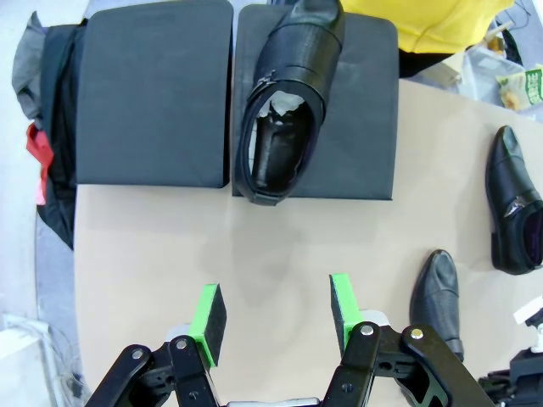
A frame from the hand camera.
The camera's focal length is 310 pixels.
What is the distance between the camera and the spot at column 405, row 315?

17.9in.

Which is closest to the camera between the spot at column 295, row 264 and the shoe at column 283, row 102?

The shoe at column 283, row 102.

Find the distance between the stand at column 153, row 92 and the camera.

14.0in.

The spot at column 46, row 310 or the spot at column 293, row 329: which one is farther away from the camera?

The spot at column 46, row 310.

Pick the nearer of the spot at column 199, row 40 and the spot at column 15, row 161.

The spot at column 199, row 40.

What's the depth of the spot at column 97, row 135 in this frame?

14.2in.

